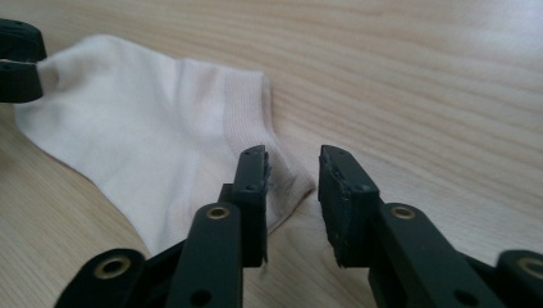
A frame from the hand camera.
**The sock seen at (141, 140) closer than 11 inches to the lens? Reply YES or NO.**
YES

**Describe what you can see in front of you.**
A pale, off-white sock lies on a light wooden surface with visible grain. Two black gripper jaws reach in from the bottom, near the sock's ribbed cuff. Another dark gripper-like part is at the upper left, by the other end of the sock.

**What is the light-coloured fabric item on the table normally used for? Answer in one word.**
Wearing

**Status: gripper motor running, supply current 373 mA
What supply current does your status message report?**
The reported supply current is 373 mA.

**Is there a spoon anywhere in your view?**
No, there isn't.

